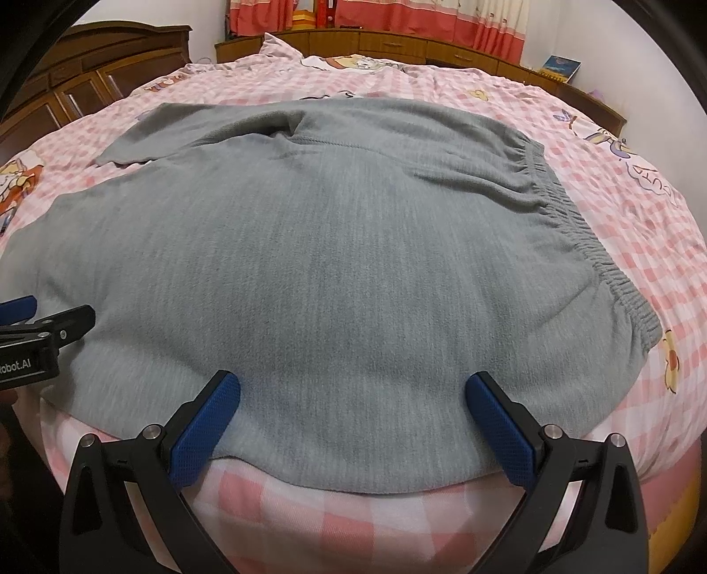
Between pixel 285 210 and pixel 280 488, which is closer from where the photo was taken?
pixel 280 488

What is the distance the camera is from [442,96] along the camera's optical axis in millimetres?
359

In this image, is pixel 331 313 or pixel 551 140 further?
pixel 551 140

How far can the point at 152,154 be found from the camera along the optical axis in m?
0.239

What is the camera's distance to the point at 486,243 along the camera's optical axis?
0.131 meters

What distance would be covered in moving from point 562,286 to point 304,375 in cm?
14.1

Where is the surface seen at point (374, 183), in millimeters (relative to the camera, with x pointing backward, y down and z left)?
(-136, -60, -11)

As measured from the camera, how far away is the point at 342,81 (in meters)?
0.369

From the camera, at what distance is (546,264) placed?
0.131 metres

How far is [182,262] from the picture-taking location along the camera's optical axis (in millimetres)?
102

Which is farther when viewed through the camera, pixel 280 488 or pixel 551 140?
pixel 551 140

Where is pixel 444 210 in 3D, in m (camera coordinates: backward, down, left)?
(-0.141, -0.048, -0.050)

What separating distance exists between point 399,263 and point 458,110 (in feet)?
0.887

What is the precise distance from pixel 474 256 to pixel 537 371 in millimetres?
63

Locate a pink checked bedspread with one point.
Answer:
(641,247)

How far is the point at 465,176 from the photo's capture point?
6.46 inches

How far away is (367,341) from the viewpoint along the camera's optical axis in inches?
3.93

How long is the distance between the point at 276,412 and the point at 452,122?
317 millimetres
